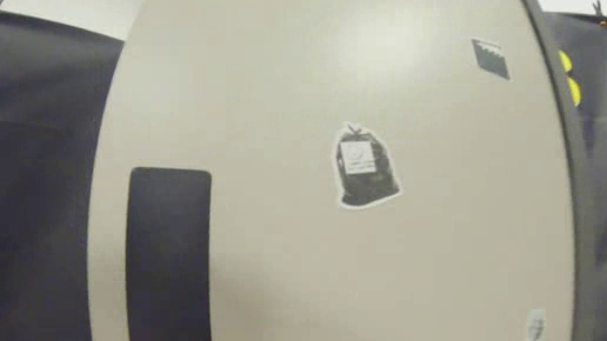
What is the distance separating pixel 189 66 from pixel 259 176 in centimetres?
7.4

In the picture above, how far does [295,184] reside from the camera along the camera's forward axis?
182 millimetres

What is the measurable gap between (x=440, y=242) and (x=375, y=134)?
0.081 metres

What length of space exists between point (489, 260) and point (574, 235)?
0.125 metres

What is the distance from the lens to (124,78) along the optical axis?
0.534 ft

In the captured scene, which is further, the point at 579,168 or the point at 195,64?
the point at 579,168

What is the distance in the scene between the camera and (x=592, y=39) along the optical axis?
831 mm

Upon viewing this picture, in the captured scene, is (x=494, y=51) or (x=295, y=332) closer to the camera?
(x=295, y=332)

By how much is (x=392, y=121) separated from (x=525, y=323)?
0.193m

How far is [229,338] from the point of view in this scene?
5.81 inches

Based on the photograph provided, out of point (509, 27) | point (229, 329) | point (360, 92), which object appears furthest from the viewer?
point (509, 27)

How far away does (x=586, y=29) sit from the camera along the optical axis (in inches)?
33.48

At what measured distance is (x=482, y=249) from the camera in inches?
8.61

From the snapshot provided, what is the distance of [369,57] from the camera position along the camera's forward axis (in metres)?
0.226

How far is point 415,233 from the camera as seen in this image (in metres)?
0.201

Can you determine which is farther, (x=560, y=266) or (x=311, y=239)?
(x=560, y=266)

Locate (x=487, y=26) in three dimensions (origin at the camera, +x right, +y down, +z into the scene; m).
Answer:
(0.160, -0.161, 0.297)

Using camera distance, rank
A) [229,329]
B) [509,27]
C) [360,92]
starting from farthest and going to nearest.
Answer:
[509,27] > [360,92] > [229,329]

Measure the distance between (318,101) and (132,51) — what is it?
102 mm

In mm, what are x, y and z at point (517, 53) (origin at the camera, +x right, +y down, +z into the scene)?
(193, -138, 303)

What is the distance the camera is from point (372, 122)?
0.690 feet

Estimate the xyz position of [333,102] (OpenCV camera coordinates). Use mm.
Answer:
(16, -43, 205)

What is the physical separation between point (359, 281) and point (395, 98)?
12.6 cm
